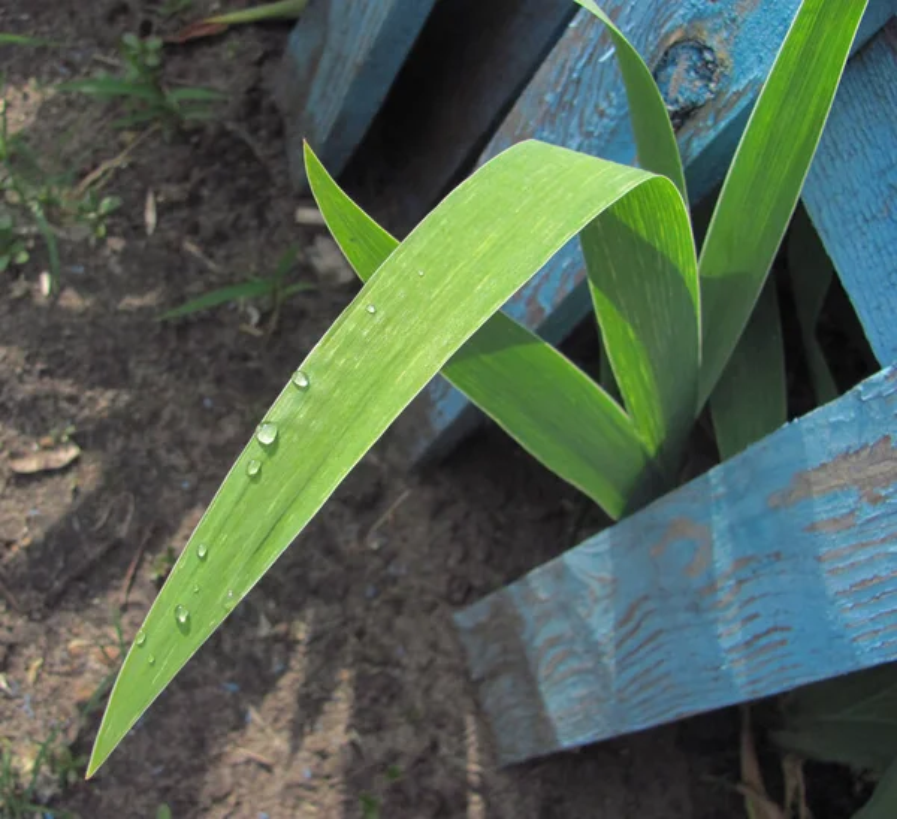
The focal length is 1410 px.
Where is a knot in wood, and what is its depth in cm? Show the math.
Pixel: (686, 78)
Endpoints: (676, 129), (695, 41)
Size in the image = √((695 − 676)² + (129 − 41)²) = 90 px
Actual size ≈ 3.0 cm
Distance from the camera = focal length × actual size / size in the image = 1410 × 3.0 / 90 = 47.0 cm
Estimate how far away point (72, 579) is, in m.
0.581
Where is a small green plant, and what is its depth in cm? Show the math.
Pixel: (148, 90)
Endpoints: (65, 82), (214, 112)
Size in the image = √((214 − 65)² + (112 − 82)²) = 152 px
Actual size ≈ 7.1 cm
Distance from the camera = focal length × actual size / size in the image = 1410 × 7.1 / 152 = 65.9 cm
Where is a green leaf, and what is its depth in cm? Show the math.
Pixel: (367, 384)
Endpoints: (88, 770), (568, 151)
Size in the image = √((568 − 88)² + (770 − 151)²) = 783 px
Actual size ≈ 18.9 cm
Distance from the camera = focal length × actual size / size in the image = 1410 × 18.9 / 783 = 34.0 cm
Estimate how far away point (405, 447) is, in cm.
61.0
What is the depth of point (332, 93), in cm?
60.1
